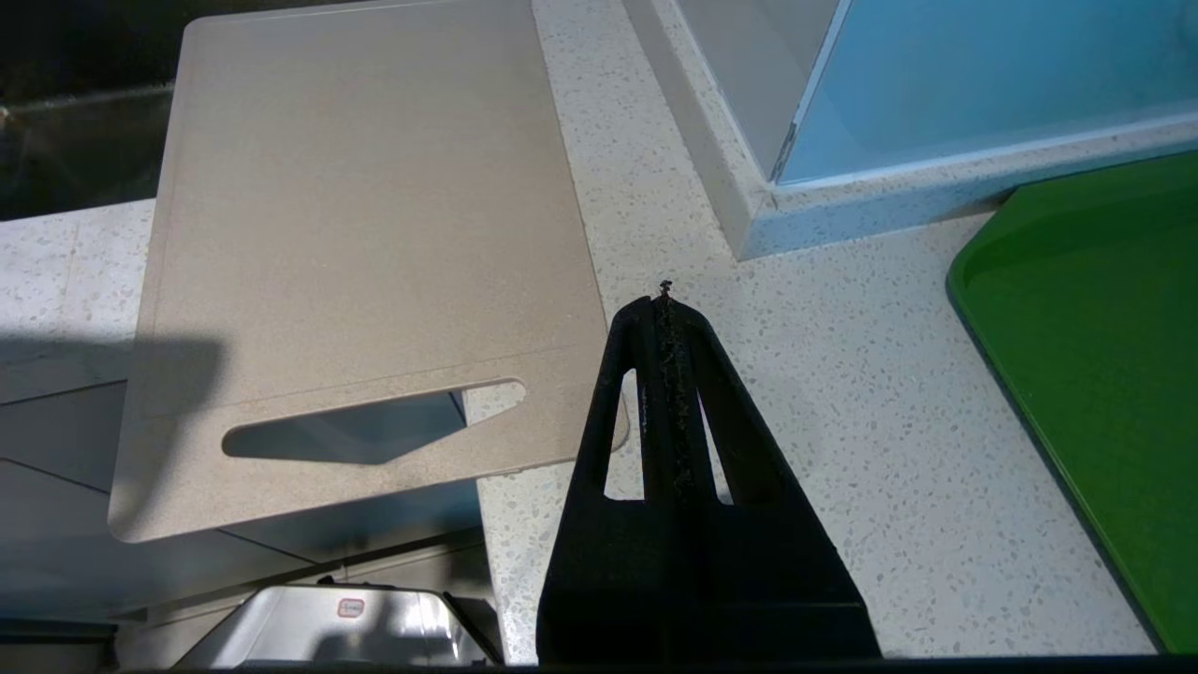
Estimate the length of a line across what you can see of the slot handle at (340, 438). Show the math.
Real size ~ 11.5 cm
Opposite edges: (232, 457), (466, 417)
Apparent size = sqrt((466 - 232)**2 + (457 - 417)**2) = 237 px
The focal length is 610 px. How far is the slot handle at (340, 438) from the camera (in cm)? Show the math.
Distance from the camera = focal length * real size / apparent size = 610 * 11.5 / 237 = 29.6 cm
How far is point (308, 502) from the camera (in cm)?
28.3
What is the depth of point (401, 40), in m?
0.409
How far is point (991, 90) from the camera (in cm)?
30.3
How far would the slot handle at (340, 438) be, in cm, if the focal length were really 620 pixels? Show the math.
Distance from the camera = focal length * real size / apparent size = 620 * 11.5 / 237 = 30.1 cm
